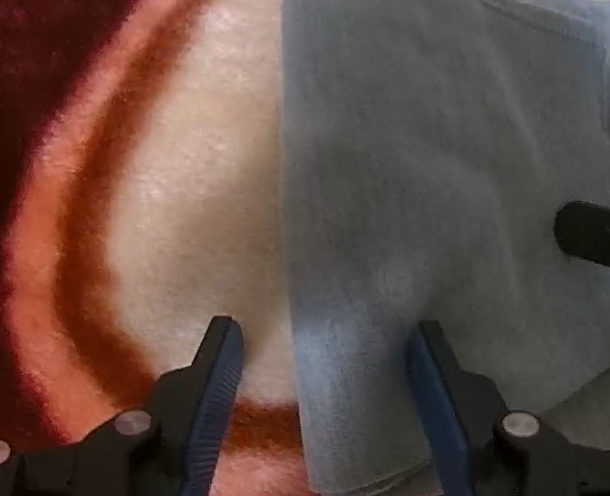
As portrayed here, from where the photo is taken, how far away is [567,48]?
0.158 meters

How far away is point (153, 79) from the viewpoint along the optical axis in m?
0.140

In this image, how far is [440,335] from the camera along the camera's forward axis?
0.110 metres

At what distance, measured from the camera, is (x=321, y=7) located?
12.3 cm

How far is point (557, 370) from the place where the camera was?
0.138 m

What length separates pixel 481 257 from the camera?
0.131m

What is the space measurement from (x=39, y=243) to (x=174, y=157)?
0.046 m

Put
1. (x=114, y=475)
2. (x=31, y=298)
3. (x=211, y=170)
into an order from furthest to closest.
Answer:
(x=211, y=170) → (x=31, y=298) → (x=114, y=475)

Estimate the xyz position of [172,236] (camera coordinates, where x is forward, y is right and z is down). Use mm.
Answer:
(129, -36, -3)

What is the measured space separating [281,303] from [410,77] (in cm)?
7.2

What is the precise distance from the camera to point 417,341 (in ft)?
0.365

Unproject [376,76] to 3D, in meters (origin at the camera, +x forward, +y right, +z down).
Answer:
(0.123, 0.019, -0.046)

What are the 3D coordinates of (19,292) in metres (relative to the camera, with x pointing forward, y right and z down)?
(0.115, -0.077, 0.013)

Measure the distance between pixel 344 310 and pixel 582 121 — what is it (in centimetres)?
12.1

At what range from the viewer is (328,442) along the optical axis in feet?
0.372

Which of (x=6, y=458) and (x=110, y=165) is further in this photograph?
(x=110, y=165)

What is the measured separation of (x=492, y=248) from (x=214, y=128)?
0.089 m

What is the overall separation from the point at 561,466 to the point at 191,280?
99 millimetres

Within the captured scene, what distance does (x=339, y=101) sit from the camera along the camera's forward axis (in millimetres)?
121

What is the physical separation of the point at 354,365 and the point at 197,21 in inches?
4.79

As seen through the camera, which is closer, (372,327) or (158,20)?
(372,327)

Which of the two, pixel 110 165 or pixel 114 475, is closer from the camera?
pixel 114 475

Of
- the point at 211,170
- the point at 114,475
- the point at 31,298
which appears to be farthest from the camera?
the point at 211,170
